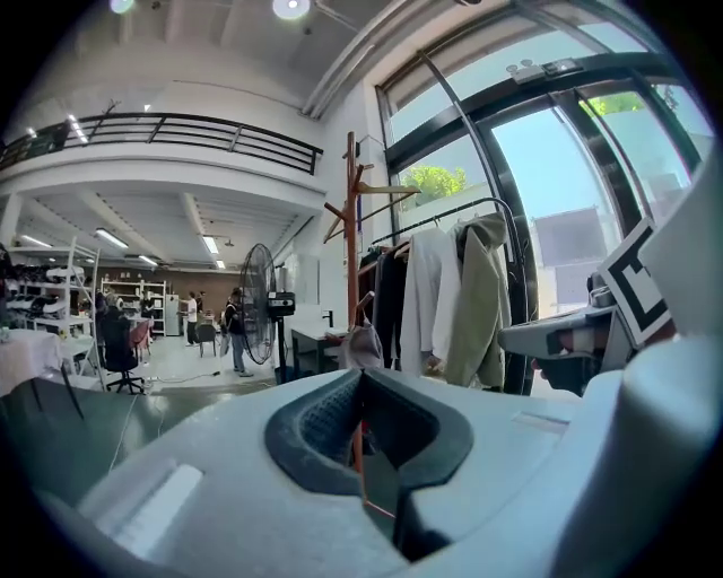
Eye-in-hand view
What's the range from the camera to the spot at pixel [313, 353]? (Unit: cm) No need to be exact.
Approx. 158 centimeters.
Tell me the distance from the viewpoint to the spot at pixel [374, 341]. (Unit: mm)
Approx. 405 millimeters.
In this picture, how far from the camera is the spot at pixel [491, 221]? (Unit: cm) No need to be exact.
Approx. 55 centimeters.
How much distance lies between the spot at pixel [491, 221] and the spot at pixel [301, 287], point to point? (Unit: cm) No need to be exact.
Approx. 198 centimeters.
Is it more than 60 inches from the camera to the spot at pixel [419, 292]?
No.
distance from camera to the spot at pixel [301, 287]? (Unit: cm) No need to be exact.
Approx. 206 centimeters.
